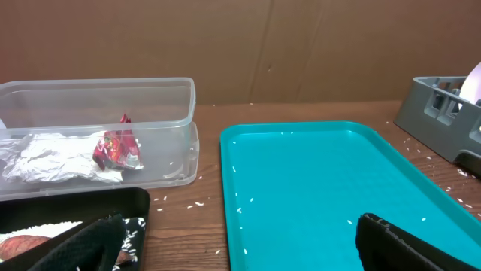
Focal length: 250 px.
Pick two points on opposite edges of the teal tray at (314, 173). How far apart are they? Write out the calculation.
Actual size ≈ 30.5 cm
Opposite edges: (225, 199), (446, 193)
Size in pixels = √((446 − 225)² + (199 − 193)²) = 221 px
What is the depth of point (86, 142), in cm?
30.6
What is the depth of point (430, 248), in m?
0.066
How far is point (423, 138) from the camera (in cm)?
47.7
